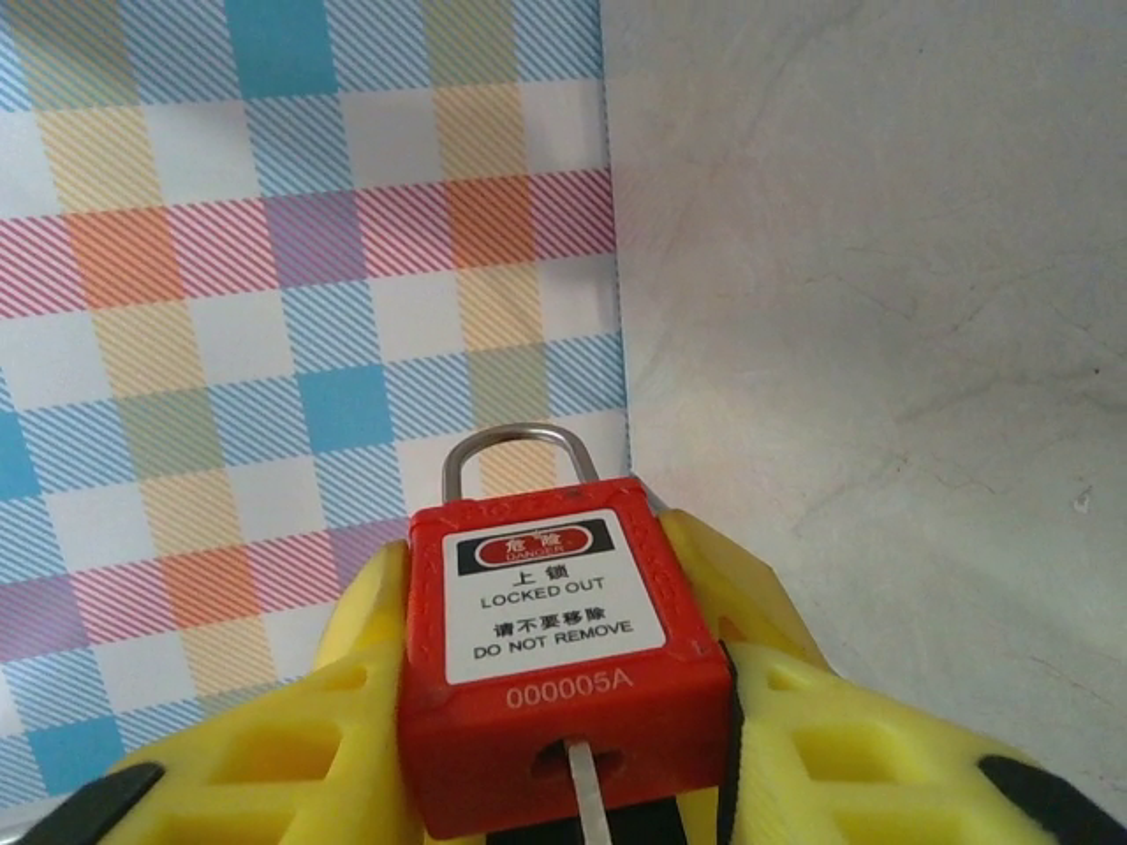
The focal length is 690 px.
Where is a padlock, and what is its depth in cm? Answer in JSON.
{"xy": [557, 632], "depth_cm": 8.5}
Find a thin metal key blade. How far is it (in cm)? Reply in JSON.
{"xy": [585, 775], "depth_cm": 7.8}
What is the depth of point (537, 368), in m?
0.762
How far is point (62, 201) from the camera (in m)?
0.620
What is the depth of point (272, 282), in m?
0.678
